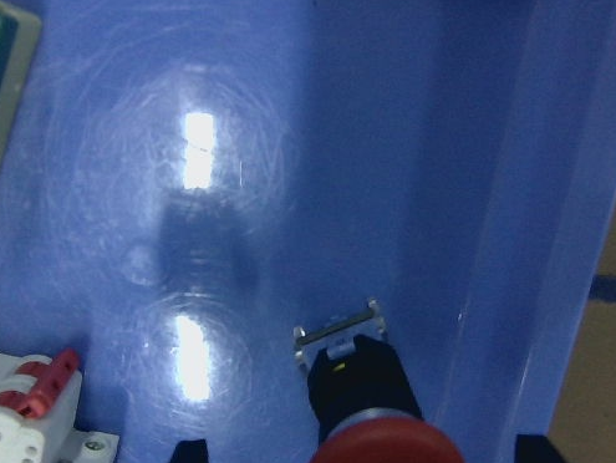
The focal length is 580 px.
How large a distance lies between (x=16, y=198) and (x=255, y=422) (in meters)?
0.108

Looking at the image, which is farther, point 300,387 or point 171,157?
point 300,387

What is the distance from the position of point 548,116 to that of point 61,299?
160mm

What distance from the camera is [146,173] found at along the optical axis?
177 millimetres

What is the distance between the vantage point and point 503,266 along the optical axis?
181 mm

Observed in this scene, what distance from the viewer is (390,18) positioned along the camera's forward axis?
16.8 cm

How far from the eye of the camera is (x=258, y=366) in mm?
198

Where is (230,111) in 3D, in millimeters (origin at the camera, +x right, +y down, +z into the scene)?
(-23, -36, 174)

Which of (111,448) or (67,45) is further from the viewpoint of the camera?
(111,448)

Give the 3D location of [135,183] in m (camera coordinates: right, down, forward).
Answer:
(-0.053, -0.015, 0.178)

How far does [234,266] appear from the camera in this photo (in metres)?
0.187

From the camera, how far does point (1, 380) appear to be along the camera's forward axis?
0.579 ft

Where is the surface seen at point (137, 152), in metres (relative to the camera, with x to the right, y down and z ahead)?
(-0.051, -0.024, 0.175)

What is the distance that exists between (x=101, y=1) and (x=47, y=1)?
0.015 m

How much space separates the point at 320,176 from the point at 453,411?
95 millimetres

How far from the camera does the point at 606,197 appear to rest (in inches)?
6.23

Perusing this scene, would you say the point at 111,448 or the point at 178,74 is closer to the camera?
the point at 178,74

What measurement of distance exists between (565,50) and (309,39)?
0.235 ft

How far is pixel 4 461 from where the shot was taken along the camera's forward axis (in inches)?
6.40

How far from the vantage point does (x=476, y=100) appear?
17.5 centimetres

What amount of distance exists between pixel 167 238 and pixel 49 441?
6.9 centimetres
